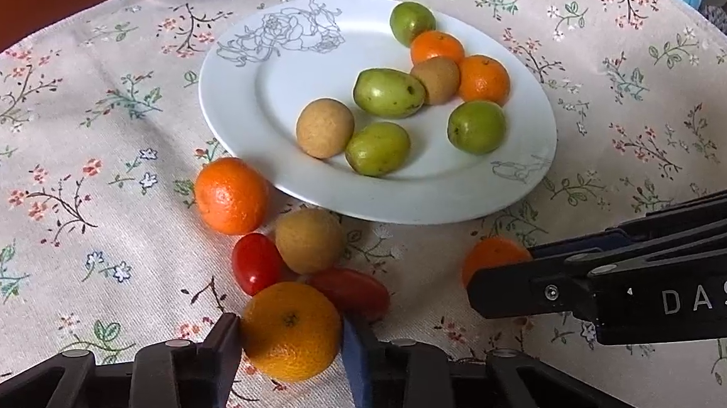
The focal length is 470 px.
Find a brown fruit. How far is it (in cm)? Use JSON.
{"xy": [308, 240], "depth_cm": 17.9}
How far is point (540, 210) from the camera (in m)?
0.219
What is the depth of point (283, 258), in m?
0.182
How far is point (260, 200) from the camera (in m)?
0.193
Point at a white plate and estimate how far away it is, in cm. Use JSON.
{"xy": [244, 103], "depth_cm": 24.4}
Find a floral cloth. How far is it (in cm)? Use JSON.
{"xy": [10, 216], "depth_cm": 20.9}
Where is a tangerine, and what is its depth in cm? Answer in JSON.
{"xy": [291, 329], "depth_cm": 13.8}
